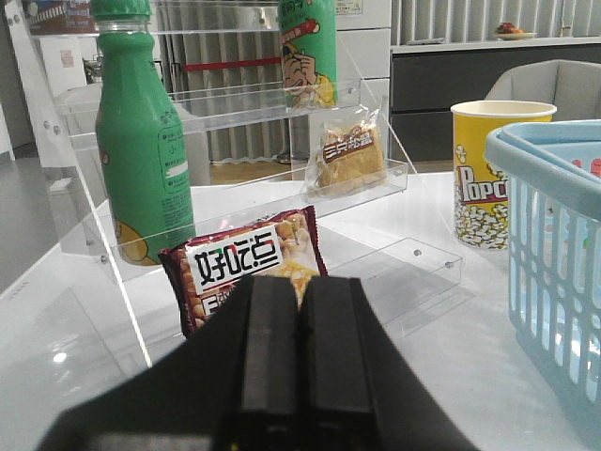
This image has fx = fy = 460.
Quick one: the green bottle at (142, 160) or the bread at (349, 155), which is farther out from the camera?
The more distant is the bread.

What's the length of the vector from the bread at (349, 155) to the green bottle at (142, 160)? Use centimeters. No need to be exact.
Roughly 22cm in a straight line.

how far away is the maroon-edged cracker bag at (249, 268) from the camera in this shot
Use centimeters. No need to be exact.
That's 37cm.

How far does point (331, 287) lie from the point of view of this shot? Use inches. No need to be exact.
I'd estimate 4in.

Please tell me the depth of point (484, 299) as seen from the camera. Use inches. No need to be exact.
Point (484, 299) sits about 19in away.

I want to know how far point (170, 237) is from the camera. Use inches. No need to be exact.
15in.

